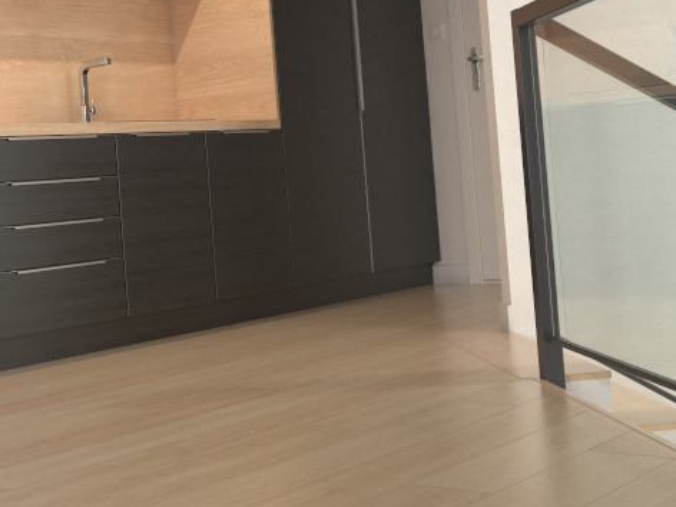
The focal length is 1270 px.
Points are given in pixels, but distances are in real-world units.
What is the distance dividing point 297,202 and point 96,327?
125cm

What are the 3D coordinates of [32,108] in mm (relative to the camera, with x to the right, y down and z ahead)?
(-1264, -598, 5149)

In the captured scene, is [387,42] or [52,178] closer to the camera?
[52,178]

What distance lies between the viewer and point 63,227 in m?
4.51

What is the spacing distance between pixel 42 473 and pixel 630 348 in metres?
1.32

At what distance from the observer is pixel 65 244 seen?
14.8ft

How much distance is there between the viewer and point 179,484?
2555 mm

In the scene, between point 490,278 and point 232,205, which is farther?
point 490,278

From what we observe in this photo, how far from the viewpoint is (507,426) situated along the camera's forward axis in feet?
9.64

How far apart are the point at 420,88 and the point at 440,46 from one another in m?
0.23

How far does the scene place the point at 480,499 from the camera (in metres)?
2.33

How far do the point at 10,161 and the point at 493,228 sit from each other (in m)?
2.76

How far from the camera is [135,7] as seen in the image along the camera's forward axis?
563 cm

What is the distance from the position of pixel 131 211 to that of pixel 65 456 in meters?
2.00

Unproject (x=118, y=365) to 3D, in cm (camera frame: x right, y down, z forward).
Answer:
(-74, 38, 429)

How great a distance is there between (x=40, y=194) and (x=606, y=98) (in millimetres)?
2254

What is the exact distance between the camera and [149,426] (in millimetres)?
3189

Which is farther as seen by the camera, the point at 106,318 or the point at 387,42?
the point at 387,42

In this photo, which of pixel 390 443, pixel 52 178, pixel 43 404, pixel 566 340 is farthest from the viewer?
pixel 52 178

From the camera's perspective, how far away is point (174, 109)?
5.83 meters

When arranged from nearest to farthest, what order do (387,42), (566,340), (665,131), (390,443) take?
(665,131)
(390,443)
(566,340)
(387,42)

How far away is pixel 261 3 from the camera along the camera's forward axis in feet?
18.0

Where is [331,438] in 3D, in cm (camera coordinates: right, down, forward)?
(-2, 41, 291)
